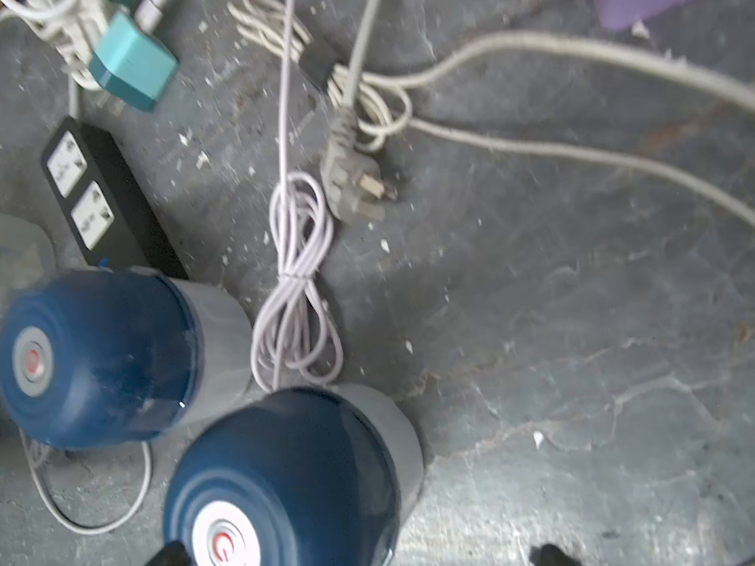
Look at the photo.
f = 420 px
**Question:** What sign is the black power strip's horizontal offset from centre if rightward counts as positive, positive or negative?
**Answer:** negative

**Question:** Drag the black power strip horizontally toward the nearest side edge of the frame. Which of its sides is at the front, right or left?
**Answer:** left

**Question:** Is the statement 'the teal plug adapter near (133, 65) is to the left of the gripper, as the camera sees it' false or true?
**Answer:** true

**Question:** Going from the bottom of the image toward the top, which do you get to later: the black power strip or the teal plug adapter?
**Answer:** the teal plug adapter

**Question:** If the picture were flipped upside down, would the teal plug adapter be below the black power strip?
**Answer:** yes

